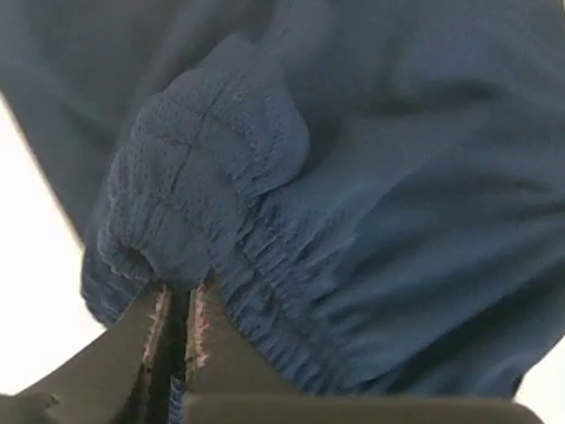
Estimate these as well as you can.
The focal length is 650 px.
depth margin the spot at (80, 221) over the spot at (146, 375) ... 6.3 inches
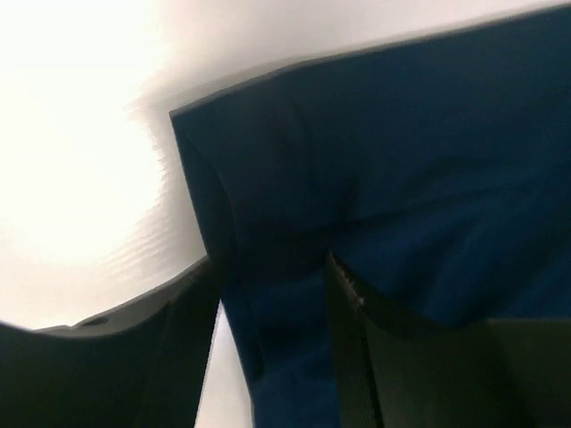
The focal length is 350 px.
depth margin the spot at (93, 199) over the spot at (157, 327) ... 2.4 inches
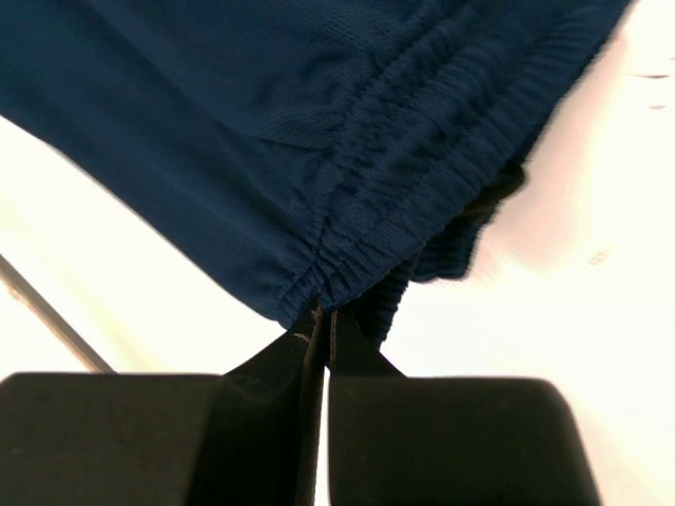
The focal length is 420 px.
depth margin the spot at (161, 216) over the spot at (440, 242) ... 1.4 inches
